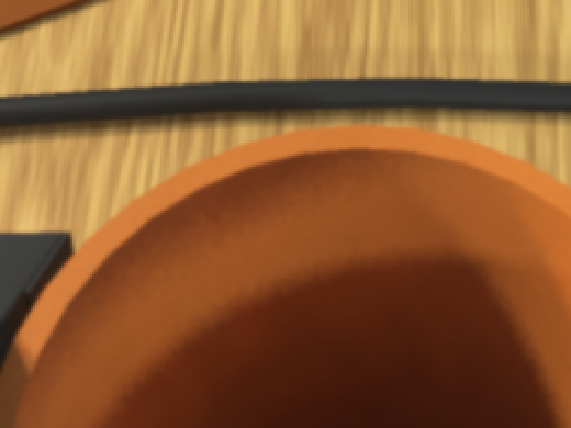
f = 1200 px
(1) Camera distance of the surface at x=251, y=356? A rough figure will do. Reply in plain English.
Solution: Close to 17 cm.
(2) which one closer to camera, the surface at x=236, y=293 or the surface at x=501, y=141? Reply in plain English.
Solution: Going with the surface at x=236, y=293.
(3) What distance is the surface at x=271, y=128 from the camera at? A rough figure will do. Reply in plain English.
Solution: Around 26 cm.
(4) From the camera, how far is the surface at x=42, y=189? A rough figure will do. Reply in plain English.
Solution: About 25 cm from the camera.
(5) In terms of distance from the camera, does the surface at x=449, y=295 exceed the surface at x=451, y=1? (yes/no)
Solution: No
